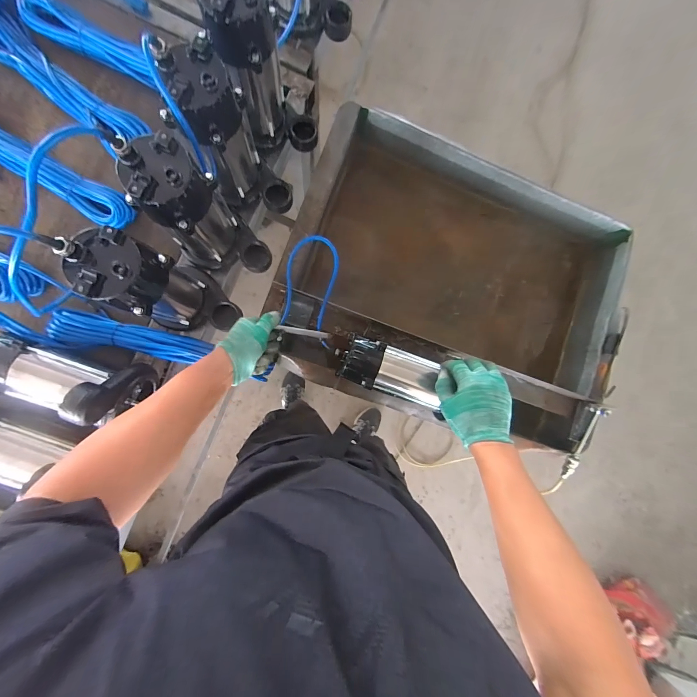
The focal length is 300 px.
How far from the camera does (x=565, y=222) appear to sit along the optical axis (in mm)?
729

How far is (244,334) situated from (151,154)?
0.248 meters

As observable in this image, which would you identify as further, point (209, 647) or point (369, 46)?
point (369, 46)

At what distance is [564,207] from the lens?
705 mm

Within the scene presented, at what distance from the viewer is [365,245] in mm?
824

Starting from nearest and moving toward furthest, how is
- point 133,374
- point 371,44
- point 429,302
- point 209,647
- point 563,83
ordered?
point 209,647, point 133,374, point 429,302, point 371,44, point 563,83

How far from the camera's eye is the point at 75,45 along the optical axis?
53.0 cm

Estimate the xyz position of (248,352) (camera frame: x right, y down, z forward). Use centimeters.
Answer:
(-15.2, 0.6, 45.4)

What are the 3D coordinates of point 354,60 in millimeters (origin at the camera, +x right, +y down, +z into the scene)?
(28, -1348, 1394)

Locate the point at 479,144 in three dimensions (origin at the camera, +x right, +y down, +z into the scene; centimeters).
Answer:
(67.1, -104.4, 152.2)

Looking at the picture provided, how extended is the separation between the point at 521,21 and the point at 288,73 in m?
1.569

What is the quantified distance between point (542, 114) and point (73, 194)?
2046 mm

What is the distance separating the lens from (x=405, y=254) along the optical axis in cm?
80.5

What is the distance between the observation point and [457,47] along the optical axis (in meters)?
1.449

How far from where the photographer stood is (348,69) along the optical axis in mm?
1421

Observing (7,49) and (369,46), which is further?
(369,46)

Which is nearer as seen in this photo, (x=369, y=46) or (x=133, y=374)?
(x=133, y=374)

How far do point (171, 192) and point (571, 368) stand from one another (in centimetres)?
88.8

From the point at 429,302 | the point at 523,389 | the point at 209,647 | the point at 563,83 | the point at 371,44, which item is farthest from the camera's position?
the point at 563,83

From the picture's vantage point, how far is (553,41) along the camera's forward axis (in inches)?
56.84

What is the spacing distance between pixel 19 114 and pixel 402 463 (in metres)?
1.502

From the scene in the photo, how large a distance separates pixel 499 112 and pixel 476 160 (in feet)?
4.104

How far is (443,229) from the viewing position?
0.758m
